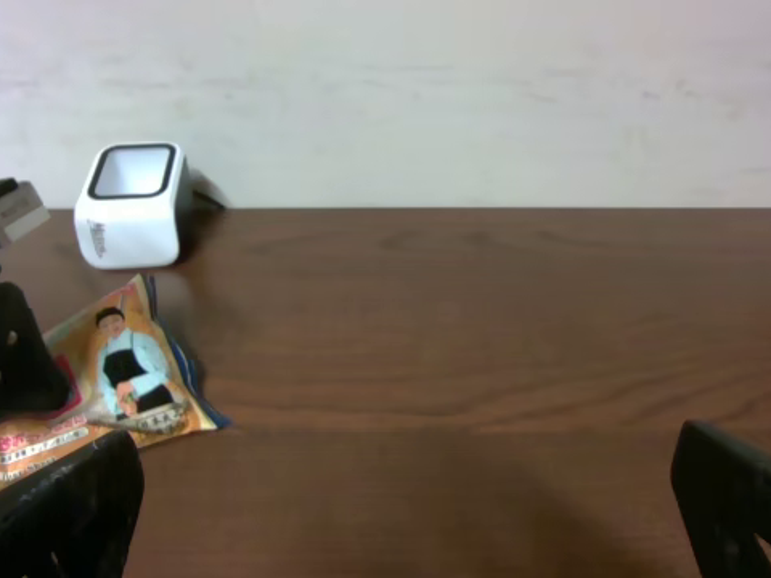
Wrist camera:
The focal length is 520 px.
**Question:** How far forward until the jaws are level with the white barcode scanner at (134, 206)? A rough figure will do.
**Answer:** Roughly 0.38 meters.

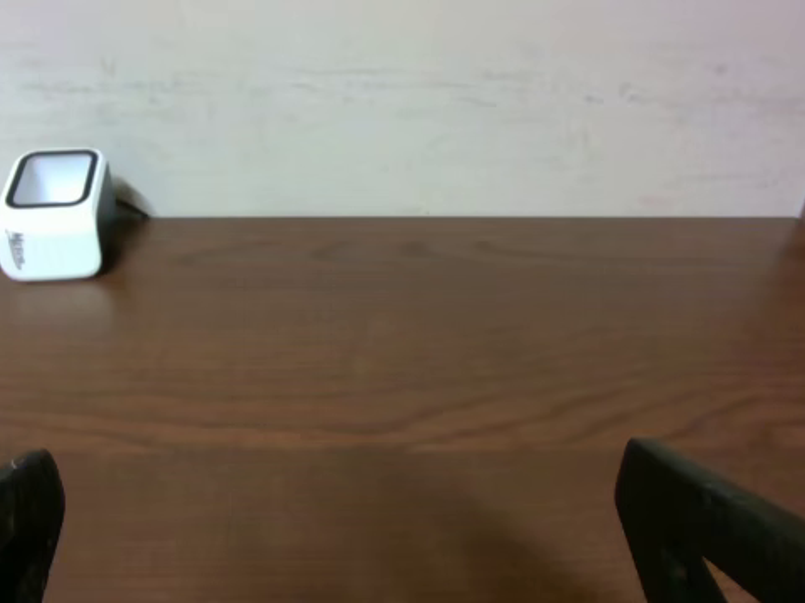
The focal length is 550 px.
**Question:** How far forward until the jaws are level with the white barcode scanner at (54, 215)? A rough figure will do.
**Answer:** Roughly 0.37 meters.

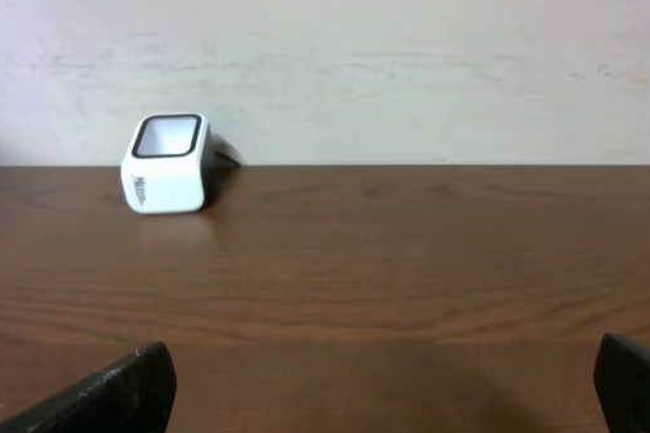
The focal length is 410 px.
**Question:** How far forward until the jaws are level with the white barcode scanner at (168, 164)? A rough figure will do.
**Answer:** Roughly 0.37 meters.

